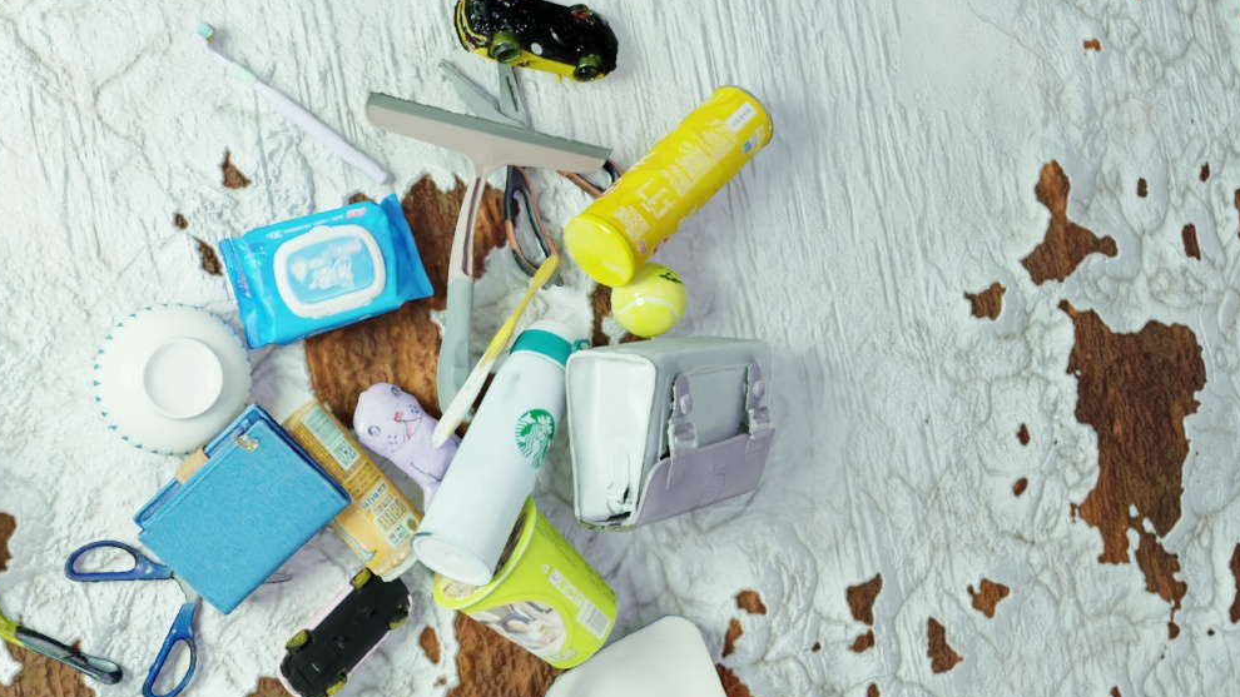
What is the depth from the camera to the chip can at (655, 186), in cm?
99.3
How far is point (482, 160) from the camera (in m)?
0.916
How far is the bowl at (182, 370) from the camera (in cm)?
85.2
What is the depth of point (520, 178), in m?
0.986
